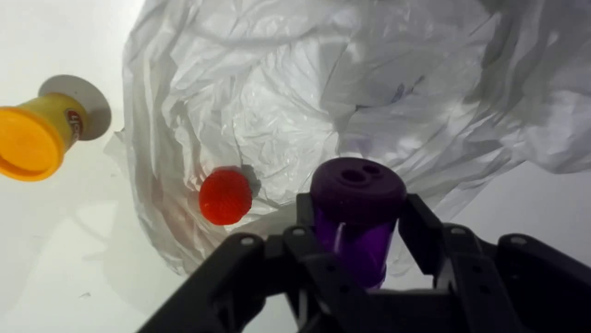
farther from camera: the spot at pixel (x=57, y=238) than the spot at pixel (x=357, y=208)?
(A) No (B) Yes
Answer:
(B)
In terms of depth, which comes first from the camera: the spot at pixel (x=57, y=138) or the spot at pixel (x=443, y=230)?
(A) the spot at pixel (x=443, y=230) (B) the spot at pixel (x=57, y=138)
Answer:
(A)
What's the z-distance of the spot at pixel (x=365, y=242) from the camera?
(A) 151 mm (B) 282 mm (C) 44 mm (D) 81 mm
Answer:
(A)
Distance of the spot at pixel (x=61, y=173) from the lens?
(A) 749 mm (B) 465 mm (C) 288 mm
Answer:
(C)
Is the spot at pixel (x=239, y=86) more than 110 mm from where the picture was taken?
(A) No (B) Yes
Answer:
(B)
